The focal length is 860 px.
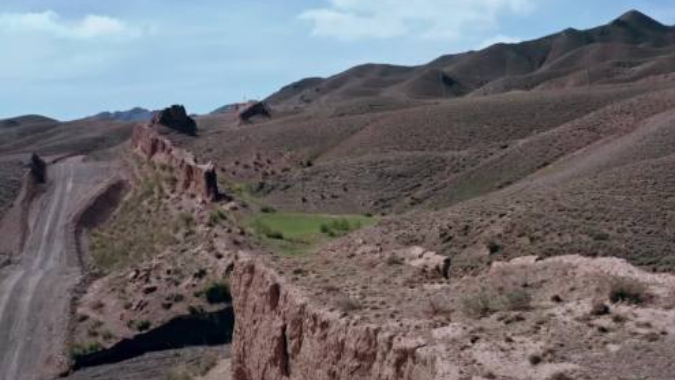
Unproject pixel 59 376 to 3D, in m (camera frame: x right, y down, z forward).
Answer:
(-9.24, 6.21, 28.77)

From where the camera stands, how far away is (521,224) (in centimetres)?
2233

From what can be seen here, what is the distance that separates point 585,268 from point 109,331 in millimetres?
20929

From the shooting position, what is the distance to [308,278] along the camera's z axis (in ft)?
56.5

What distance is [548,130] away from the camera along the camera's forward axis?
60.2m

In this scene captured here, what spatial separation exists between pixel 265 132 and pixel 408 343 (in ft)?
219

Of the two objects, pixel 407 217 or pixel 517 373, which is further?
pixel 407 217

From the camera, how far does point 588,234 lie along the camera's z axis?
21.3 m

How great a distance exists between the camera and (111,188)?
5212 centimetres

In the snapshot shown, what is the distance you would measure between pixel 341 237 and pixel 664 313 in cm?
1659

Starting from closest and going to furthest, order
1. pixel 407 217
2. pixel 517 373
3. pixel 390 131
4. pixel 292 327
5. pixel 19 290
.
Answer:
pixel 517 373 < pixel 292 327 < pixel 407 217 < pixel 19 290 < pixel 390 131

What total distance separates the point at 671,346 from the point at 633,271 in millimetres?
3487

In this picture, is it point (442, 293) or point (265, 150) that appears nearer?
point (442, 293)

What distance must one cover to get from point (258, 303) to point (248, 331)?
43.5 inches

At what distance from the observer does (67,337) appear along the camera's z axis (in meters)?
31.2

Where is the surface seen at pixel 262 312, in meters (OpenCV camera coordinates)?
(-1.57, 2.57, 18.04)

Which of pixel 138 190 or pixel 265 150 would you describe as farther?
pixel 265 150

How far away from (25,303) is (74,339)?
567 centimetres

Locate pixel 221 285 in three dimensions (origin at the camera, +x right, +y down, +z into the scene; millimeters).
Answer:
(-4120, 3396, 30761)

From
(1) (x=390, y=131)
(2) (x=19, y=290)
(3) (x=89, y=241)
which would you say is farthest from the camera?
(1) (x=390, y=131)

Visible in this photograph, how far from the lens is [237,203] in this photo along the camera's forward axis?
4065cm

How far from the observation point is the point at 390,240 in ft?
76.6

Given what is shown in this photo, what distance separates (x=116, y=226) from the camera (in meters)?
45.2
